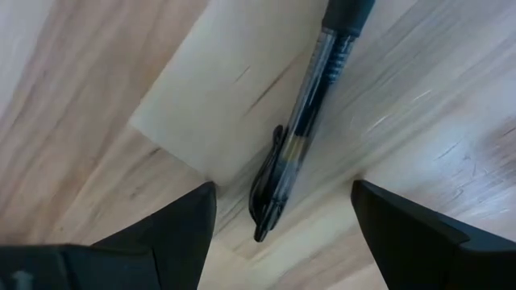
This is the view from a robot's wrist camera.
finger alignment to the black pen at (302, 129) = right by 0.1in, up by 1.3in
